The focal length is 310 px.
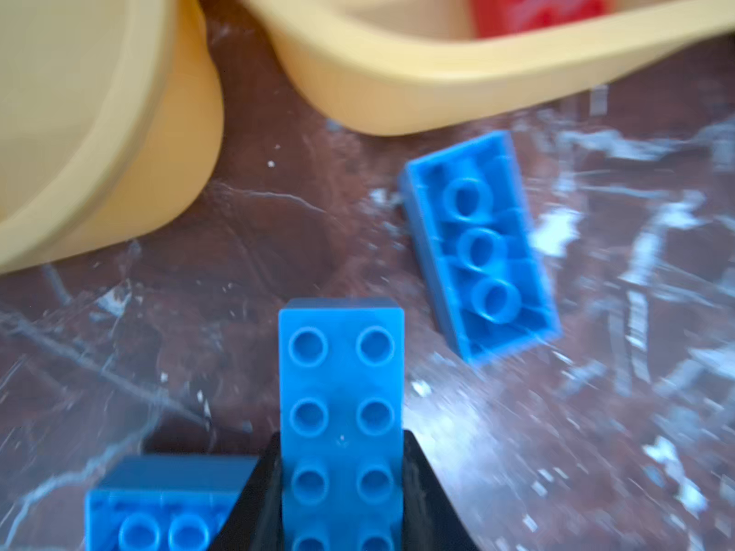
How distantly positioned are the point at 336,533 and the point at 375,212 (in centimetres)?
9.4

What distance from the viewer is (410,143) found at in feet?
0.393

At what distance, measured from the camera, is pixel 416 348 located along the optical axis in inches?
4.96

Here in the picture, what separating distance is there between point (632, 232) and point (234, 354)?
0.542 ft

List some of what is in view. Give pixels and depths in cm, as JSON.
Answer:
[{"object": "blue lego", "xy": [341, 372], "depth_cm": 7.5}]

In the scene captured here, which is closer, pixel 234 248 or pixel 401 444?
pixel 401 444

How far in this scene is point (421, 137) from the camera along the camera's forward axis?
120 millimetres

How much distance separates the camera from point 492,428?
13.2cm

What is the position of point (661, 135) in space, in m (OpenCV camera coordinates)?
(0.115, -0.052, 0.132)

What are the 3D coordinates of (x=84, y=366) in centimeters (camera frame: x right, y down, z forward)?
(-11.0, 3.3, 11.1)

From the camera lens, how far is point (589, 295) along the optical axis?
133 mm

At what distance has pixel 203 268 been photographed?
0.114 m

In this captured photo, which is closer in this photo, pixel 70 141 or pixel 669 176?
pixel 70 141

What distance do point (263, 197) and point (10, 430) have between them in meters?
0.130

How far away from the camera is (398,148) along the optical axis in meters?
0.119

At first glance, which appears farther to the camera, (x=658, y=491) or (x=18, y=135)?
(x=658, y=491)

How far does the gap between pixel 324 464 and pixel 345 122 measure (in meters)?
0.095

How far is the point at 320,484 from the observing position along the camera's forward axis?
0.076 metres
